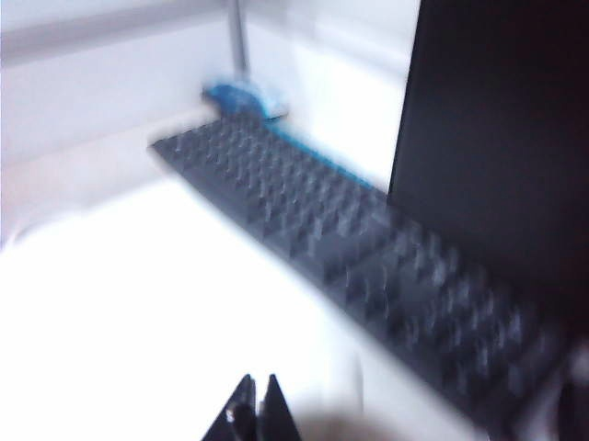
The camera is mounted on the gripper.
extra depth of point column 394, row 104 over point column 523, row 222 ... 264 millimeters
relative depth point column 155, row 92 wrt point column 552, row 254 ... 439 millimeters
closest to lens, point column 418, row 167 or point column 435, row 77 ... point column 435, row 77
